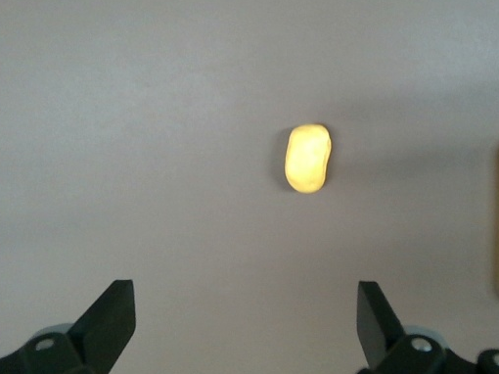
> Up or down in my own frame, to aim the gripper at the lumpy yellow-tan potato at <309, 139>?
up
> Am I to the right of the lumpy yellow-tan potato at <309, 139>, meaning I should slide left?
no
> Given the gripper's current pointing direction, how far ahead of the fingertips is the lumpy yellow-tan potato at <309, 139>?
33.4 cm
